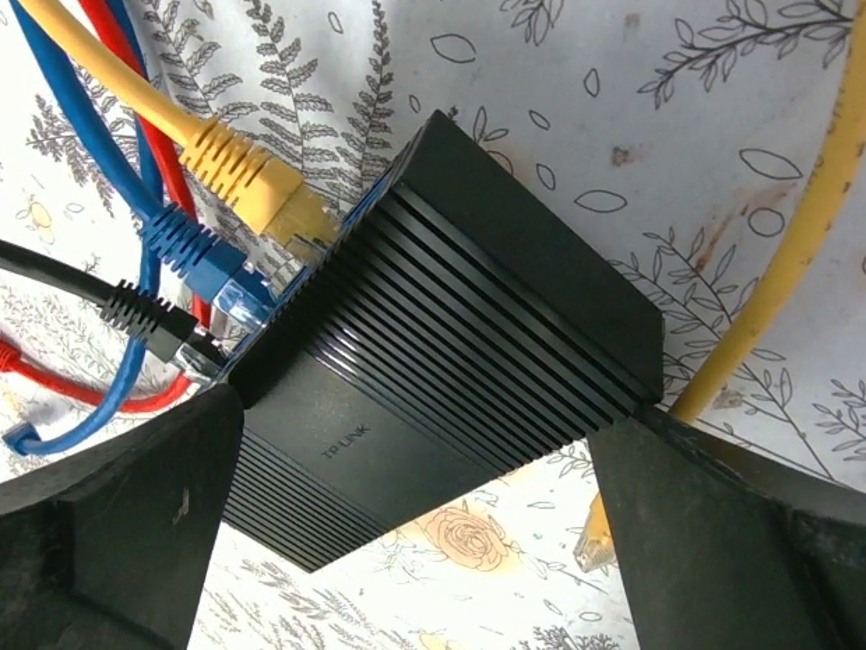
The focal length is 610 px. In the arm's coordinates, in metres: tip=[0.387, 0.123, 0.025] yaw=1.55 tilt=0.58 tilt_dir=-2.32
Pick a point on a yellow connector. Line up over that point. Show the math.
Yellow connector: pixel (252, 181)
Going straight down, the gripper lands at: (413, 395)
Error right in the image ≈ -0.030 m
Error up in the image ≈ 0.053 m
Image right, in the arm's axes = (cos(yaw), sin(yaw)) = (cos(1.55), sin(1.55)) = (0.021, 1.000)
Image up, in the arm's axes = (-sin(yaw), cos(yaw)) = (-1.000, 0.021)
Move = error right × image right + error up × image up = -0.030 × (0.021, 1.000) + 0.053 × (-1.000, 0.021) = (-0.054, -0.029) m
New position = tip + move = (0.387, 0.123) + (-0.054, -0.029) = (0.333, 0.094) m
Distance to move = √((-0.054)² + (-0.029)²) = 0.061 m
Already lined up (within 0.02 m)? 0.061 ≥ 0.02, so no
